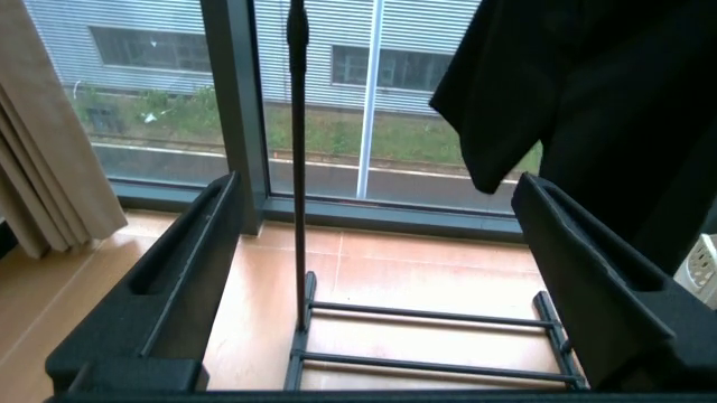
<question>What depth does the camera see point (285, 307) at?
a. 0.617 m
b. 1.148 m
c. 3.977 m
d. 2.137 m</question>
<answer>b</answer>
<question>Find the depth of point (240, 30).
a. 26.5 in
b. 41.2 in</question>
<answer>b</answer>
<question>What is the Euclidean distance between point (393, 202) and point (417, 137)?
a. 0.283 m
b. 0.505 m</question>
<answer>a</answer>
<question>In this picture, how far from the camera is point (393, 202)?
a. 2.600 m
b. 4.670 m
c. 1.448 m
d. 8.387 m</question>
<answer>c</answer>
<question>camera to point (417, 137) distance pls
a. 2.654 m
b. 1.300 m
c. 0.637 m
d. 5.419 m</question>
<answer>b</answer>
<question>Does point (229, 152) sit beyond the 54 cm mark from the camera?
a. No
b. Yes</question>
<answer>b</answer>
